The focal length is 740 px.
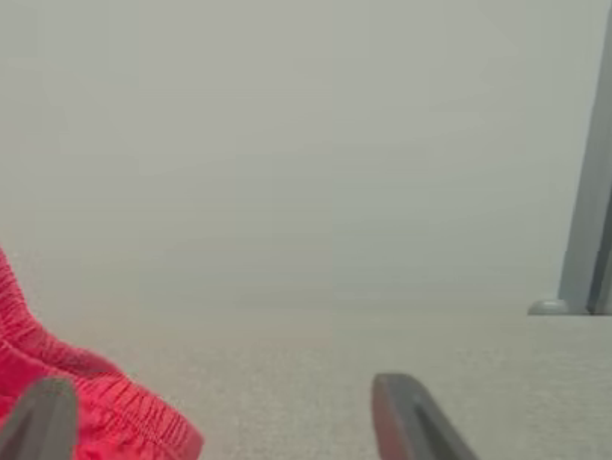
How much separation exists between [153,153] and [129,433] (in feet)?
1.726

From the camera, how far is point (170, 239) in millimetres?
787

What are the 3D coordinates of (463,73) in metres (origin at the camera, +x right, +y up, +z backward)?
(0.138, 0.137, -0.704)

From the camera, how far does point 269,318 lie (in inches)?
19.01

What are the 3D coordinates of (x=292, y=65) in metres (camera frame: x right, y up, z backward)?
(-0.014, 0.148, -0.713)

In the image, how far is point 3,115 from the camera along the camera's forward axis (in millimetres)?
750

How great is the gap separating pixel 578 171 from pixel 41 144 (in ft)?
1.722

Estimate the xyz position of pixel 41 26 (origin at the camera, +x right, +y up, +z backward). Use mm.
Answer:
(-251, 192, -716)

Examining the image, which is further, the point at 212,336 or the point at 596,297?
the point at 596,297

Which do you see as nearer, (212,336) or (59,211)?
(212,336)

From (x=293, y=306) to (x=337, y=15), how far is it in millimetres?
292

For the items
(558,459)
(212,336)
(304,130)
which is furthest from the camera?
(304,130)

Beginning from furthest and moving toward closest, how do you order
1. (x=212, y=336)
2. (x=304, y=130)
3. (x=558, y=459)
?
(x=304, y=130), (x=212, y=336), (x=558, y=459)

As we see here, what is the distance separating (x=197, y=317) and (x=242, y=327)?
0.127ft

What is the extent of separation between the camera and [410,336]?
0.453 meters

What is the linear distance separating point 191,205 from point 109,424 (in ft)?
1.728

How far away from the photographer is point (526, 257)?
0.763 m

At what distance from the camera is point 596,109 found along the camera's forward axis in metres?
0.711

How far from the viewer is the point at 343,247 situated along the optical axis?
0.773 meters

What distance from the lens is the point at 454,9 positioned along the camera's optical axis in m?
0.685

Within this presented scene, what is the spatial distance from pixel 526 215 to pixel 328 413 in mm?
441

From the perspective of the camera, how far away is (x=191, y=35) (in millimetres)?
709

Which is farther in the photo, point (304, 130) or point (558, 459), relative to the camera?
point (304, 130)
